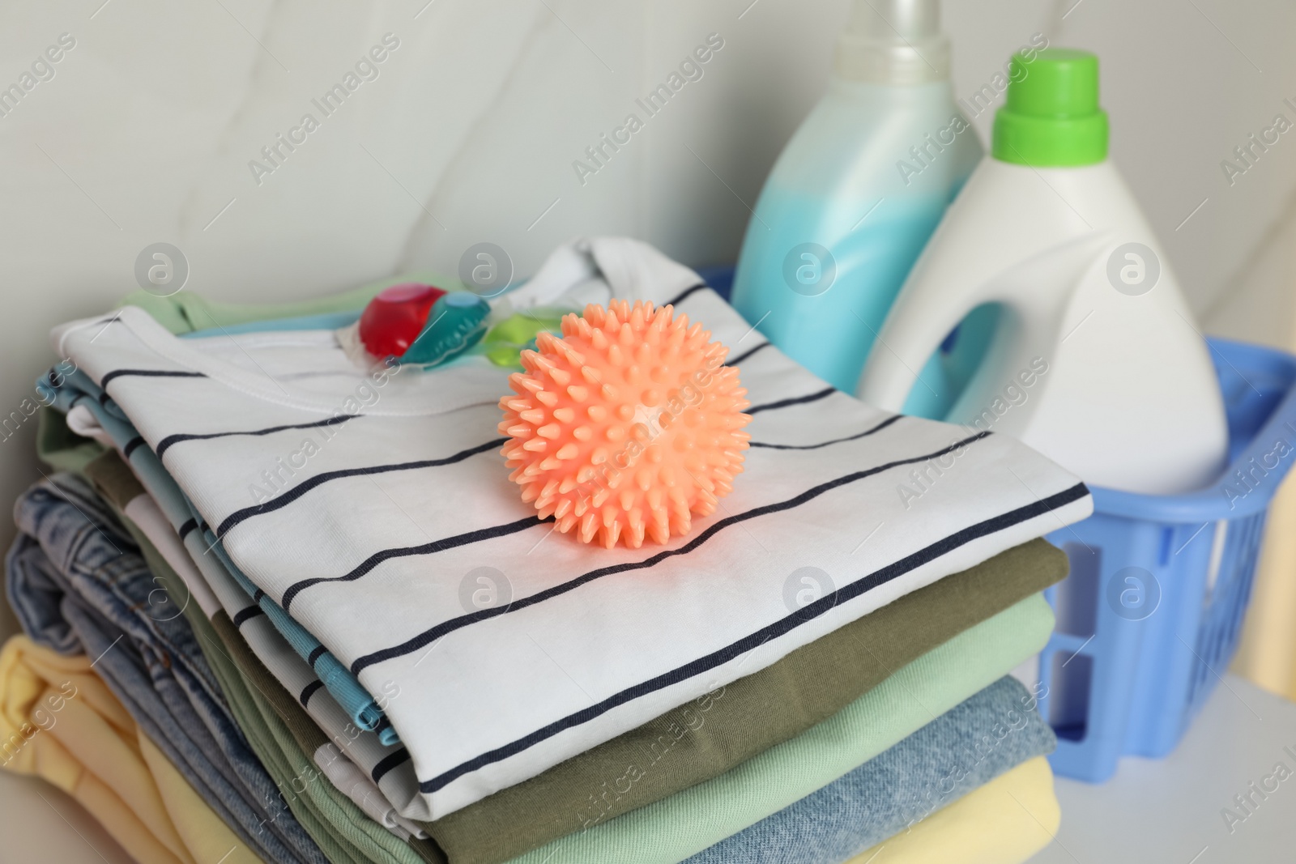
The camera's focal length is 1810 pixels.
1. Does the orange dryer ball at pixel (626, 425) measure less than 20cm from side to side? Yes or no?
yes
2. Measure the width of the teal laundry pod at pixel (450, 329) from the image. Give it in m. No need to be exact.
0.02
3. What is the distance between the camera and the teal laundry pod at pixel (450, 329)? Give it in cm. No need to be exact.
72
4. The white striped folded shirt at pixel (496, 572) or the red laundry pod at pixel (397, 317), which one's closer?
white striped folded shirt
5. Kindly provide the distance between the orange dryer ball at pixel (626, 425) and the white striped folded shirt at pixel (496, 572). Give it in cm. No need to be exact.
7
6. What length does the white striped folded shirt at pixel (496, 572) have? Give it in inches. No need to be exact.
14
